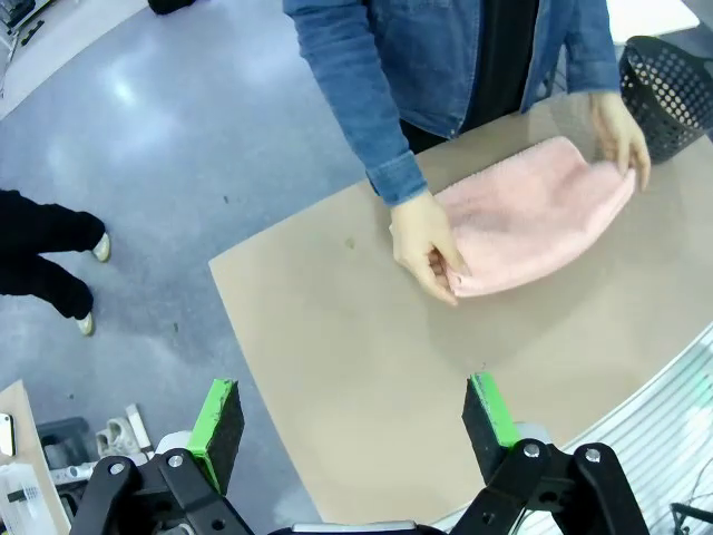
Input: So how far is the surface at (464, 308) from the towel located at (524, 219)? Give it in mm.
Output: 189 mm.
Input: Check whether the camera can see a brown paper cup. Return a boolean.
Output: False
